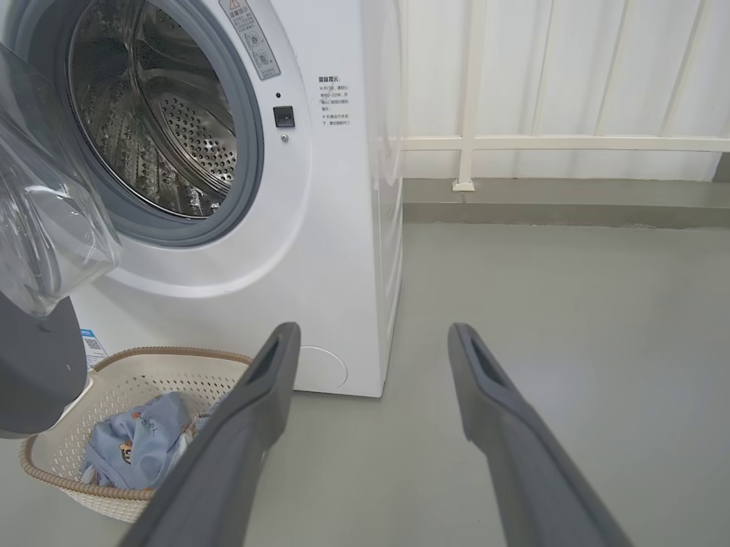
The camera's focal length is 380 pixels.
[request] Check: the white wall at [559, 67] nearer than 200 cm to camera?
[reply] Yes.
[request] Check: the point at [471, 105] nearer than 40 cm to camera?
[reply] No.
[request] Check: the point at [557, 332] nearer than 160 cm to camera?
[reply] Yes.
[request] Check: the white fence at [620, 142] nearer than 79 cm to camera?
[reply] No.
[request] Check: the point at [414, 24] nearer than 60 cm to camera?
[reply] No.
